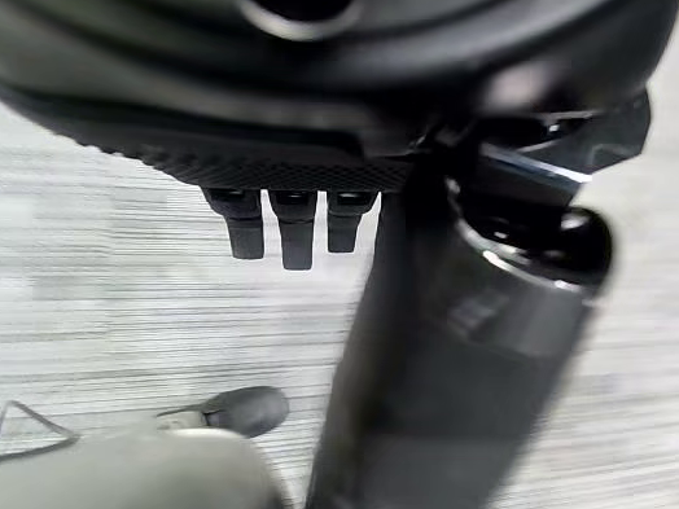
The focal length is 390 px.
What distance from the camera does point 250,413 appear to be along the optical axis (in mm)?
554

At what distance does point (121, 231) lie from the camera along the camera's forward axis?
586 millimetres

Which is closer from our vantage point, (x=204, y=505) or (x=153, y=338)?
(x=204, y=505)

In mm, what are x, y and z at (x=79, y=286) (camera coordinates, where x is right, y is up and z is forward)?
(-365, -46, 565)

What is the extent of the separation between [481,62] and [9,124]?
741 millimetres

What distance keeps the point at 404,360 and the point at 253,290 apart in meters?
0.560

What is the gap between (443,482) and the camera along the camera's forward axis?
2.73 inches

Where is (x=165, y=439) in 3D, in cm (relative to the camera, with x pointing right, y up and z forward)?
(-5.5, -5.8, 12.5)

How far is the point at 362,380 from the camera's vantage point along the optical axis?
0.234ft

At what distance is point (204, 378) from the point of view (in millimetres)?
572

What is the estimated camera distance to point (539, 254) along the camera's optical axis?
5.5 centimetres

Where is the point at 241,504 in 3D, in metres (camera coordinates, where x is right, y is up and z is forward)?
(-0.026, -0.066, 0.104)

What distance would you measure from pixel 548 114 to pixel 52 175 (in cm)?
69.2

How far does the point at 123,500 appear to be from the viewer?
121 mm

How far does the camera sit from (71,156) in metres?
0.589

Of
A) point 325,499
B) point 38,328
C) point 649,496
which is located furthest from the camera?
point 649,496

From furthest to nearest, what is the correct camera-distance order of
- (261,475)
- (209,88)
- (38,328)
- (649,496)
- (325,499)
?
(649,496) → (38,328) → (261,475) → (325,499) → (209,88)

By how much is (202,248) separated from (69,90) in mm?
579

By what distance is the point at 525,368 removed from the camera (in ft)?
0.188

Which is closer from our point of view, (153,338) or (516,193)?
(516,193)

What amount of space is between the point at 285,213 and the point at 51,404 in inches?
21.78

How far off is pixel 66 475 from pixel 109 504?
0.063ft

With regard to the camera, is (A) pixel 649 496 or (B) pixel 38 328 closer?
(B) pixel 38 328
